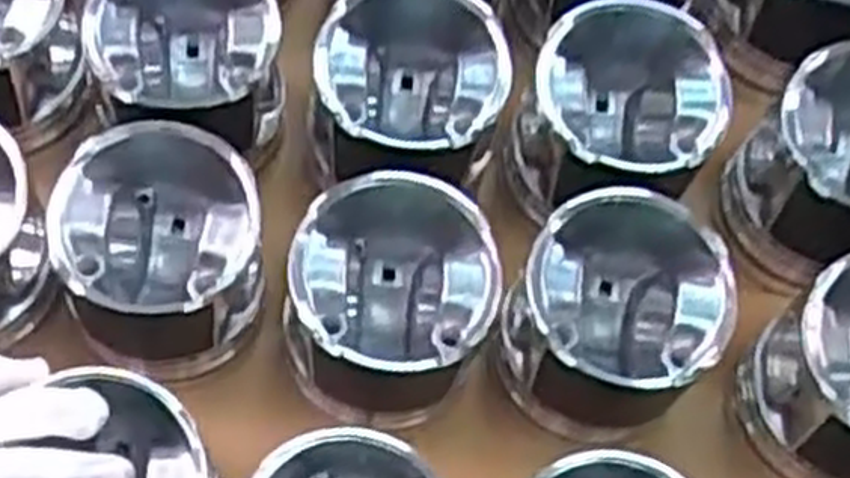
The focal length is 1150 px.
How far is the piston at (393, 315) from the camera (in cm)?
53.3
